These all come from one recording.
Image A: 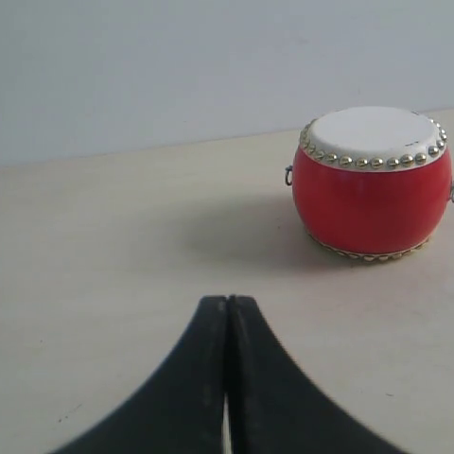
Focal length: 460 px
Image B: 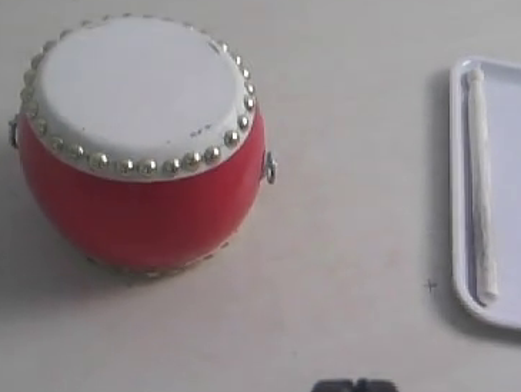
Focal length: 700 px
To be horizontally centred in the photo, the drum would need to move right.
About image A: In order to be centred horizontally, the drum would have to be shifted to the left.
